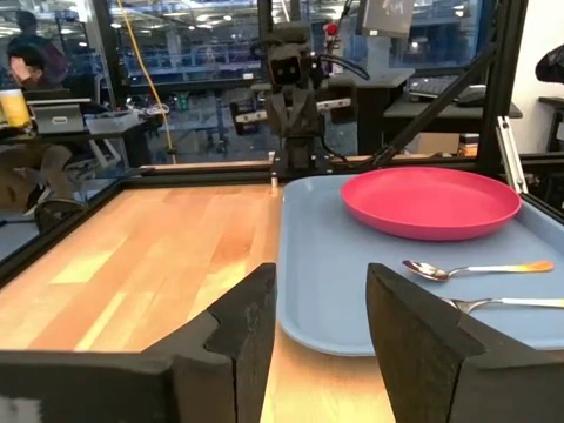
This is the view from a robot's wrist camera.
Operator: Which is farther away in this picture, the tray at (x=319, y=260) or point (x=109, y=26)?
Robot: Point (x=109, y=26) is further away.
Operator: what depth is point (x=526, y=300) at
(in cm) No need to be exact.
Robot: 36 centimeters from the camera.
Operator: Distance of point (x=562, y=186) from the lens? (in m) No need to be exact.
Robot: Close to 0.71 meters.
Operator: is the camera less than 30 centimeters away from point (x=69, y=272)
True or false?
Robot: False
